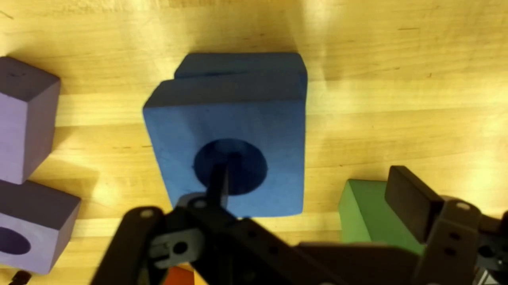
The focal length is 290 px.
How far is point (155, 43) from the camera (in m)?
0.186
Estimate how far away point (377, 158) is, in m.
0.234
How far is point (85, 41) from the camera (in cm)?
18.5
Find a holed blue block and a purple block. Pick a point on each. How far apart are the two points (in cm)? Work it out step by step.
Holed blue block: pixel (226, 112), depth ≈ 12.8 cm
Purple block: pixel (29, 85), depth ≈ 18.0 cm
Difference across the image ≈ 12.9 cm
Depth difference = 18.0 - 12.8 = 5.2 cm
Total distance = sqrt(difference across the image^2 + depth difference^2) = sqrt(12.9^2 + 5.2^2) = 13.9 cm
